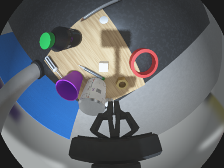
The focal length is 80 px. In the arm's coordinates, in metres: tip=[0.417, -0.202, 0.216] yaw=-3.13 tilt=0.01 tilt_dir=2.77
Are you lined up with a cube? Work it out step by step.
Cube: pixel (103, 66)
Going straight down, the gripper lands at: (111, 75)
Offset right in the picture ≈ -0.023 m
Offset up in the picture ≈ 0.042 m
Picture right, in the arm's axes = (cos(yaw), sin(yaw)) = (cos(-3.13), sin(-3.13)) = (-1.000, -0.012)
Picture up, in the arm's axes = (-sin(yaw), cos(yaw)) = (0.012, -1.000)
Move = offset right × picture right + offset up × picture up = -0.023 × (-1.000, -0.012) + 0.042 × (0.012, -1.000) = (0.024, -0.042) m
Target = tip + move = (0.417, -0.202) + (0.024, -0.042) = (0.441, -0.244) m
Distance to move = √(0.024² + (-0.042)²) = 0.048 m
Lined up (within 0.02 m)? 0.048 ≥ 0.02, so no
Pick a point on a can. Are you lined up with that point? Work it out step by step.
Can: pixel (93, 97)
Going straight down, the gripper lands at: (111, 75)
Offset right in the picture ≈ -0.047 m
Offset up in the picture ≈ -0.005 m
Picture right, in the arm's axes = (cos(yaw), sin(yaw)) = (cos(-3.13), sin(-3.13)) = (-1.000, -0.012)
Picture up, in the arm's axes = (-sin(yaw), cos(yaw)) = (0.012, -1.000)
Move = offset right × picture right + offset up × picture up = -0.047 × (-1.000, -0.012) + (-0.005) × (0.012, -1.000) = (0.047, 0.006) m
Target = tip + move = (0.417, -0.202) + (0.047, 0.006) = (0.464, -0.196) m
Distance to move = √(0.047² + 0.006²) = 0.047 m
Lined up (within 0.02 m)? 0.047 ≥ 0.02, so no
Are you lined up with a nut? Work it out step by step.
Nut: pixel (121, 85)
Going straight down, the gripper lands at: (111, 75)
Offset right in the picture ≈ 0.035 m
Offset up in the picture ≈ -0.041 m
Picture right, in the arm's axes = (cos(yaw), sin(yaw)) = (cos(-3.13), sin(-3.13)) = (-1.000, -0.012)
Picture up, in the arm's axes = (-sin(yaw), cos(yaw)) = (0.012, -1.000)
Move = offset right × picture right + offset up × picture up = 0.035 × (-1.000, -0.012) + (-0.041) × (0.012, -1.000) = (-0.035, 0.041) m
Target = tip + move = (0.417, -0.202) + (-0.035, 0.041) = (0.382, -0.161) m
Distance to move = √((-0.035)² + 0.041²) = 0.054 m
Lined up (within 0.02 m)? 0.054 ≥ 0.02, so no
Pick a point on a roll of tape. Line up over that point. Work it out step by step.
Roll of tape: pixel (152, 67)
Going straight down, the gripper lands at: (111, 75)
Offset right in the picture ≈ 0.141 m
Offset up in the picture ≈ 0.031 m
Picture right, in the arm's axes = (cos(yaw), sin(yaw)) = (cos(-3.13), sin(-3.13)) = (-1.000, -0.012)
Picture up, in the arm's axes = (-sin(yaw), cos(yaw)) = (0.012, -1.000)
Move = offset right × picture right + offset up × picture up = 0.141 × (-1.000, -0.012) + 0.031 × (0.012, -1.000) = (-0.141, -0.033) m
Target = tip + move = (0.417, -0.202) + (-0.141, -0.033) = (0.276, -0.235) m
Distance to move = √((-0.141)² + (-0.033)²) = 0.145 m
Lined up already (within 0.02 m)? 0.145 ≥ 0.02, so no
